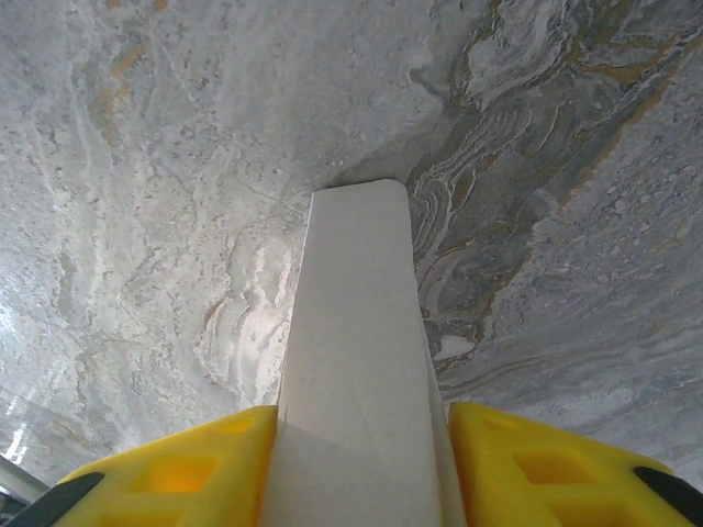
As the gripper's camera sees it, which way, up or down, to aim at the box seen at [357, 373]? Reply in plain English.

That's a move up.

